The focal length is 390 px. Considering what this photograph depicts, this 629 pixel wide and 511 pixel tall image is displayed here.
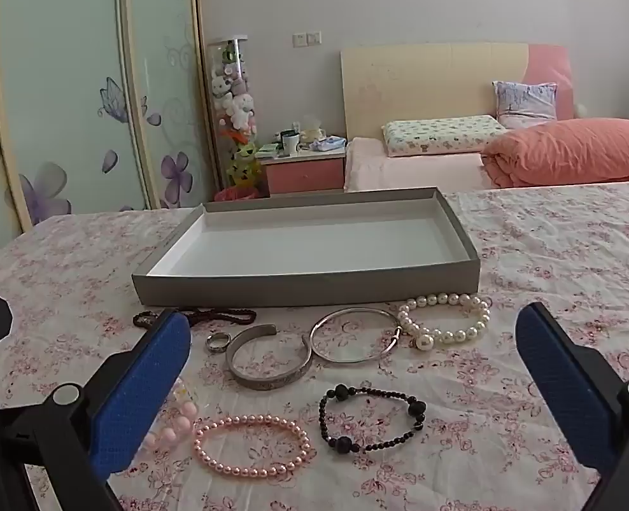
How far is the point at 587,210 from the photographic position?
44.0 cm

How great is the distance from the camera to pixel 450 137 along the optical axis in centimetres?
182.3

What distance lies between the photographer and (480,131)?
182.5 centimetres

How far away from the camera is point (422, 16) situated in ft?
6.502

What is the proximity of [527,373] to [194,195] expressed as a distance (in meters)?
2.200

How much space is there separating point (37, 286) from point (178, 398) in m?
0.318

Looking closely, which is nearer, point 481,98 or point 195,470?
point 195,470

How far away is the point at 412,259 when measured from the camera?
399 millimetres

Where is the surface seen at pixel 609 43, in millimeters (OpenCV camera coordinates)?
(2032, -1398, 1841)

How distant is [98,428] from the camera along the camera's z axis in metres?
0.067

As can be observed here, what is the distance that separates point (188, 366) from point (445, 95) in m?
2.268

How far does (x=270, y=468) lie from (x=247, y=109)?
2.247 metres

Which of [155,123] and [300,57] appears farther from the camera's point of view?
[300,57]

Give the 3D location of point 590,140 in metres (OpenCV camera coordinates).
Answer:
(0.945, -0.365, 1.064)

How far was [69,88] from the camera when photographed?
114.0 cm

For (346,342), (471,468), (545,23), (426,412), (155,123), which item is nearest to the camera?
(471,468)

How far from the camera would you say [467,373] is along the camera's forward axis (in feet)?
0.818
